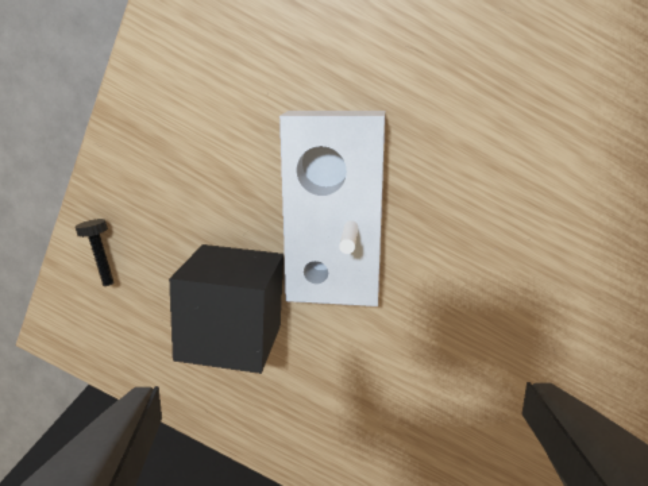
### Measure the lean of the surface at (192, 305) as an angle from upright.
Roughly 90°.

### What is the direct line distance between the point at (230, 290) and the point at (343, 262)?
Roughly 3 in.

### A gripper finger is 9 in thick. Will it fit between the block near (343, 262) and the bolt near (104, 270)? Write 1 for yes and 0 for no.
0

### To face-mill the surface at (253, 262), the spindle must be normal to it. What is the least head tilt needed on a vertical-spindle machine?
Roughly 90°.

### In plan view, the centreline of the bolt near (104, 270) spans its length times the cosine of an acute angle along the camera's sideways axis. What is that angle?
Roughly 82°.

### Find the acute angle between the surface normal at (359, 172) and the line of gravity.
Roughly 0°.

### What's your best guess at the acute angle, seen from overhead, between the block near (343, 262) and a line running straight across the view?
Roughly 90°.

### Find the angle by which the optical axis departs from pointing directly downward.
Roughly 22°.

